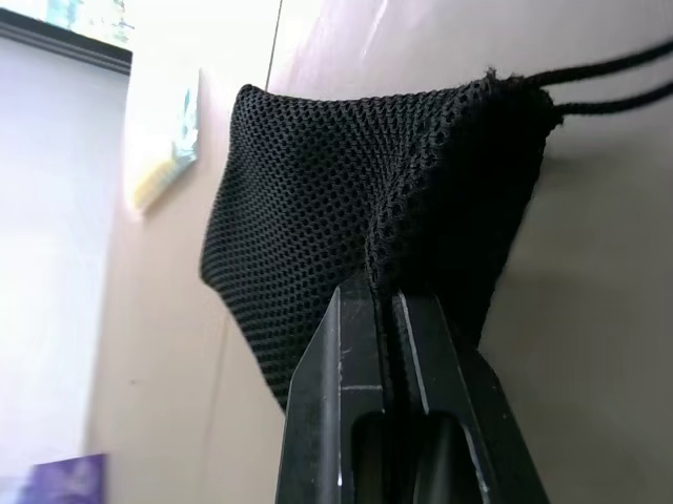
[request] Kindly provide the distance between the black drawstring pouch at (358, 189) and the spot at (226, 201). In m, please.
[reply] 0.071 m
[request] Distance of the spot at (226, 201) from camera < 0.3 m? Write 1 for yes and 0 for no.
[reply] 1
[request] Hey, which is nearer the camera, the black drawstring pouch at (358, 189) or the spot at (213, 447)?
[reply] the black drawstring pouch at (358, 189)
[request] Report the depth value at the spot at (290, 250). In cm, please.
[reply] 12.5 cm
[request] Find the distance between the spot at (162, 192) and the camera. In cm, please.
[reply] 35.3 cm
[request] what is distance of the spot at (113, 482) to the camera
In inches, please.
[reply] 16.9 in
